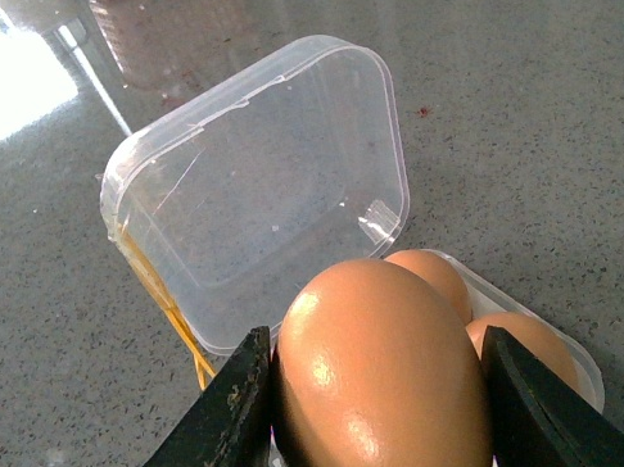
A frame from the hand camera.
### Camera-wise, point [12, 406] or point [421, 125], which is closer?
Point [12, 406]

### Which has more distance from the camera: point [497, 240] or point [312, 7]?
Point [312, 7]

### Which one is closer up, point [460, 458] or point [346, 19]?
Point [460, 458]

### I'm wondering how far point [312, 7] is from point [497, 240]. No need to be exact.
0.45 meters

### Estimate the real-world distance between point [421, 125] and point [460, 458]. No need to be exact.
0.31 meters

### For this image, determine the depth of point [372, 35]. No need to be exact.
0.51 meters

